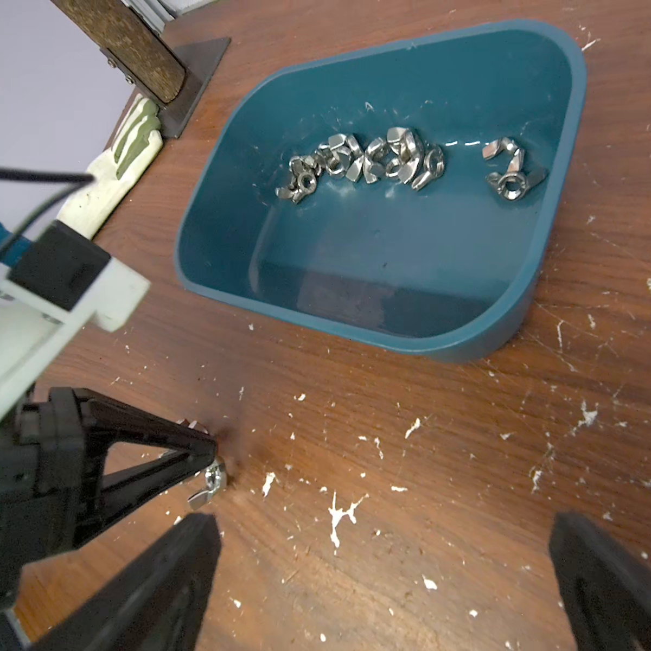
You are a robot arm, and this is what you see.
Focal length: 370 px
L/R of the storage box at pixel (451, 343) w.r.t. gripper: right
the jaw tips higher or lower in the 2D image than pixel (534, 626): higher
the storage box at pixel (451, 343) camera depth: 14.6 cm
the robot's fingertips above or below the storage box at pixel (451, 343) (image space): below
